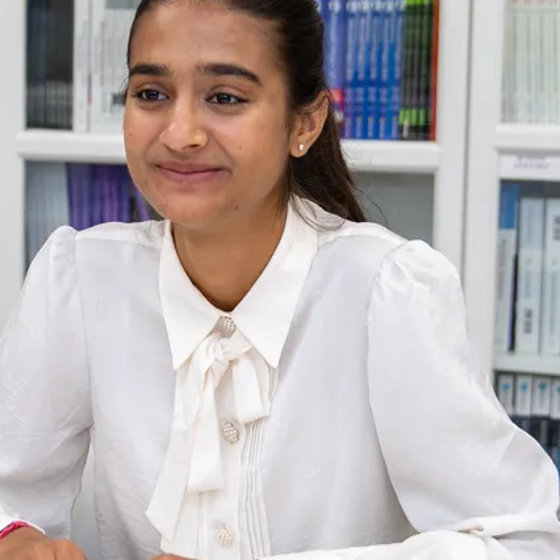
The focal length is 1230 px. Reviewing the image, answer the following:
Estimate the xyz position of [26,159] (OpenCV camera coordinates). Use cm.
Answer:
(-51, -24, 249)

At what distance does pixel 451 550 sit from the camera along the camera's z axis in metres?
1.19

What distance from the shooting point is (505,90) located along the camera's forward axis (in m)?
2.31

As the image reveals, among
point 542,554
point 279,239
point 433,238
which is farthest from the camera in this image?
point 433,238

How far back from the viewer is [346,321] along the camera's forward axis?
1416 millimetres

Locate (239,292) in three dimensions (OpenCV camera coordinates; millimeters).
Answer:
(-48, 15, 1461)

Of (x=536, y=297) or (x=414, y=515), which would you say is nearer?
(x=414, y=515)

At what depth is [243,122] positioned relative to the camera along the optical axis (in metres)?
1.34

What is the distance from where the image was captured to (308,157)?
1.59 m

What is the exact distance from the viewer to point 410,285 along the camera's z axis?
1.38 m

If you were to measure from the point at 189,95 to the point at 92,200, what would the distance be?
1238 mm

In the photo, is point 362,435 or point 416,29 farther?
point 416,29

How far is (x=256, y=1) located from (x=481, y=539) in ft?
2.05

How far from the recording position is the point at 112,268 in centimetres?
151

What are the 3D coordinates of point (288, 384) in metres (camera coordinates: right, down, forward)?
(0.01, 0.12, 1.40)

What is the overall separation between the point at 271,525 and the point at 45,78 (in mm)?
1356

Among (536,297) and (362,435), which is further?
(536,297)

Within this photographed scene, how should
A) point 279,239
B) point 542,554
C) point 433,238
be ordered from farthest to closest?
point 433,238 > point 279,239 > point 542,554

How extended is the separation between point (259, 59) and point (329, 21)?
1.08m

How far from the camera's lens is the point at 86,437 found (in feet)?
5.02

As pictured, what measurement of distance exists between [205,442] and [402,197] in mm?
1106

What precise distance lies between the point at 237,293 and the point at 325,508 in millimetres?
270

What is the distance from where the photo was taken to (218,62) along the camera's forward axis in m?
1.33
